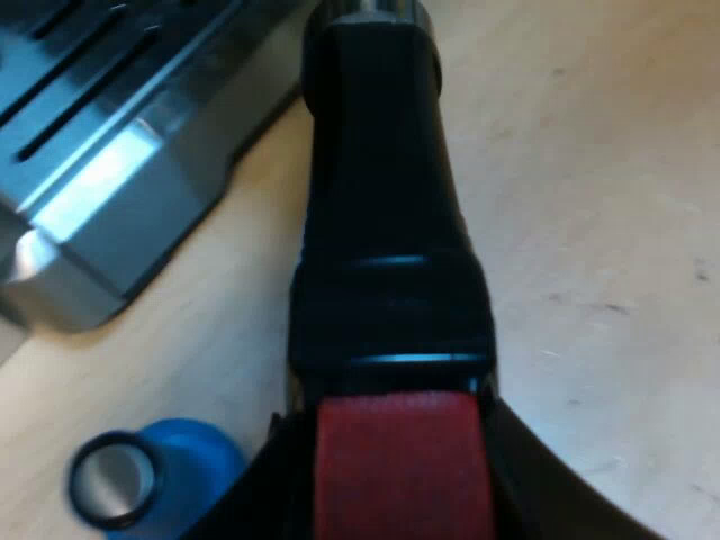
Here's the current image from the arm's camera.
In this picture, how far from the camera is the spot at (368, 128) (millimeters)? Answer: 104 mm
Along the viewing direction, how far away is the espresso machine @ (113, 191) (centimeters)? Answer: 22 cm
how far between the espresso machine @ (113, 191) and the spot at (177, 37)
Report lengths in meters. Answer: 0.06 m
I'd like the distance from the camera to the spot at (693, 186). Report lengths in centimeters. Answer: 28 cm
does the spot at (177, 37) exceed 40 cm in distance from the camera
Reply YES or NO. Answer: NO
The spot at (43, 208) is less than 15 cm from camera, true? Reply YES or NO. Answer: NO
